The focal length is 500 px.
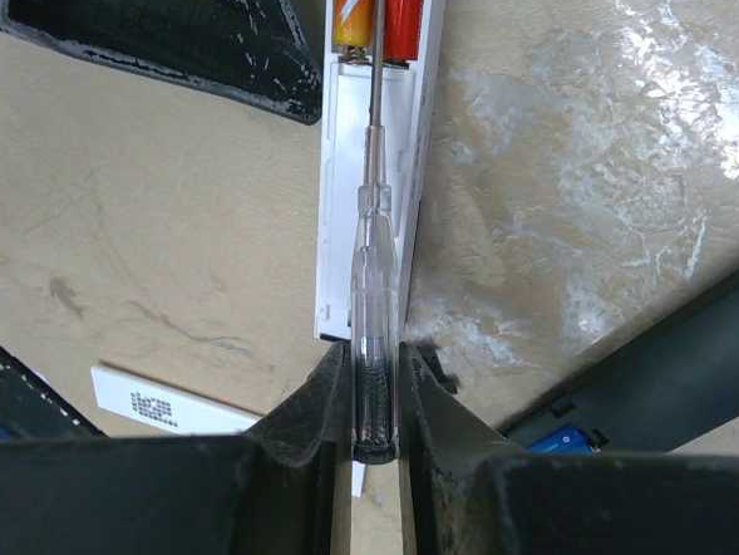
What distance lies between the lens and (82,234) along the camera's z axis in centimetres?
22.7

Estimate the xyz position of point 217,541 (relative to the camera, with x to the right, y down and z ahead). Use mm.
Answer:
(-10, 18, 33)

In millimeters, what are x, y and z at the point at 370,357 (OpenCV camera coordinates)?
(0, 20, 122)

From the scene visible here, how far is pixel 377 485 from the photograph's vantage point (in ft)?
0.749

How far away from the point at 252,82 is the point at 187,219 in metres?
0.086

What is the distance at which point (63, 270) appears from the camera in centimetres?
24.0

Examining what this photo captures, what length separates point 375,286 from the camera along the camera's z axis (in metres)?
0.125

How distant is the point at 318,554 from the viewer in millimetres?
65

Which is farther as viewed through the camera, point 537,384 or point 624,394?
point 537,384

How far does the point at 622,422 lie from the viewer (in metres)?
0.162

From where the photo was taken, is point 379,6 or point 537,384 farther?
point 537,384

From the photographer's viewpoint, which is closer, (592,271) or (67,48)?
(67,48)

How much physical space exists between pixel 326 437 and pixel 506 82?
0.118 m

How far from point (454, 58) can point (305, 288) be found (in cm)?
10.0

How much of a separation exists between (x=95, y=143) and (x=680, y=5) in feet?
0.681

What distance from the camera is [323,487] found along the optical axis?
0.202 feet

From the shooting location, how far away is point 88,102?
0.197 metres

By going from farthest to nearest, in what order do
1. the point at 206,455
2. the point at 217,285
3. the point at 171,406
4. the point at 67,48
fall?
the point at 171,406
the point at 217,285
the point at 67,48
the point at 206,455

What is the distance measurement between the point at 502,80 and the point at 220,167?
0.349ft

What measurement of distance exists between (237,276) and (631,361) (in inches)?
5.94

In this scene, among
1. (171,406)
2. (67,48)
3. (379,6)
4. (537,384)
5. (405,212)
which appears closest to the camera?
(67,48)

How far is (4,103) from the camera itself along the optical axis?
211 mm

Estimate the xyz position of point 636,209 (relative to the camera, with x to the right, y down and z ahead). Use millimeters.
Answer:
(81, -21, 148)
